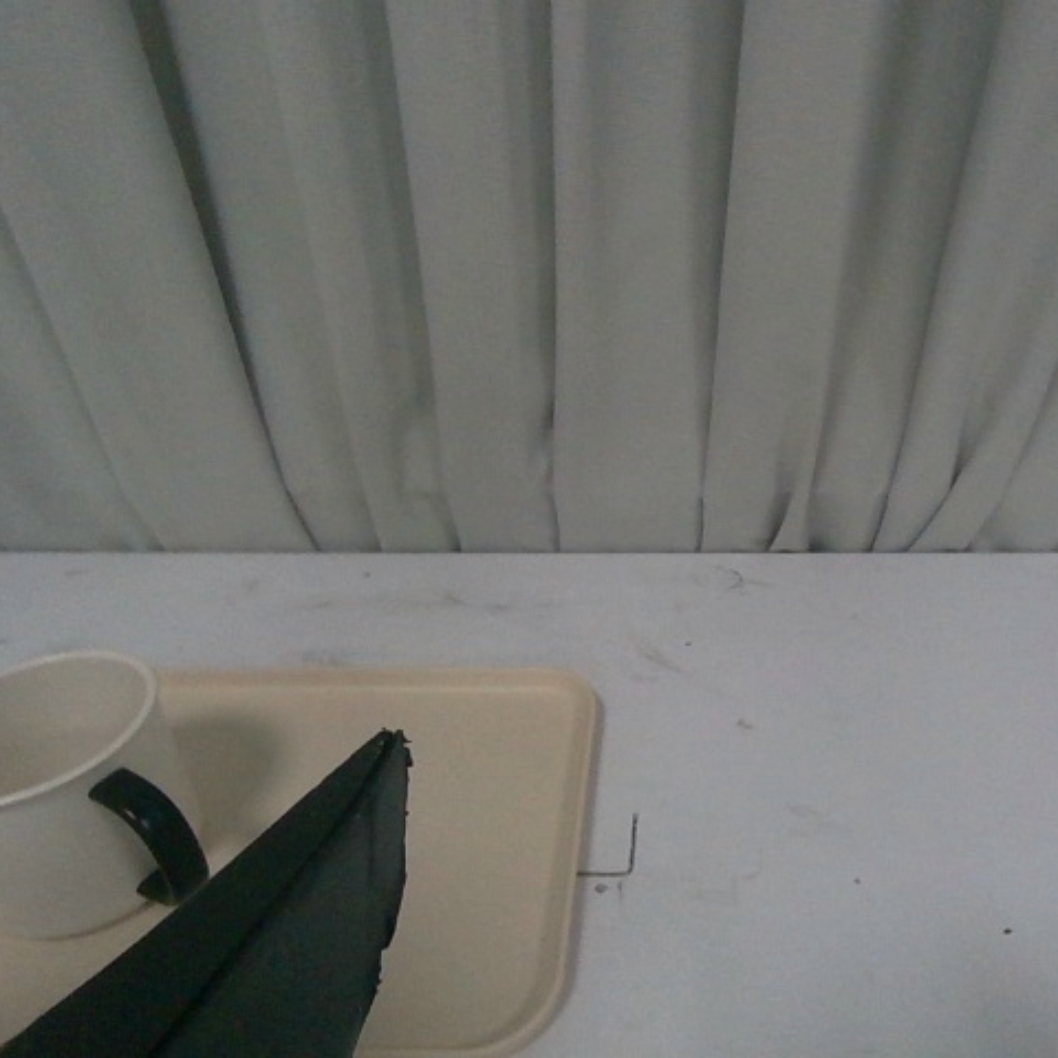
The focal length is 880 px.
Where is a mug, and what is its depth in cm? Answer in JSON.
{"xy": [73, 799], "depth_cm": 33.3}
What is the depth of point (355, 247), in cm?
48.5
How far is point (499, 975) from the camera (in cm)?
35.4
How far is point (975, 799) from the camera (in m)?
0.434
